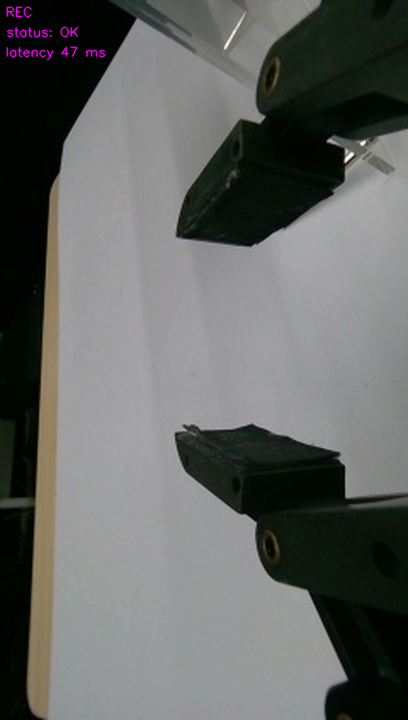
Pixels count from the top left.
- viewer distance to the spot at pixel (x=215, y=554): 23 cm.
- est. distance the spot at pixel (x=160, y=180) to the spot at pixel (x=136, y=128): 13 cm.
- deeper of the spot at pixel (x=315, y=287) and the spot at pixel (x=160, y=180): The spot at pixel (x=160, y=180).
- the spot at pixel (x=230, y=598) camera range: 21 cm.
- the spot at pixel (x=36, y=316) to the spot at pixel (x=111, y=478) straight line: 108 cm.
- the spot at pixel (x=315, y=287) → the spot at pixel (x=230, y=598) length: 19 cm.
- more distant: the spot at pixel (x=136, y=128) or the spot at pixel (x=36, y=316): The spot at pixel (x=36, y=316).
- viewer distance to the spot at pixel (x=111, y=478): 33 cm.
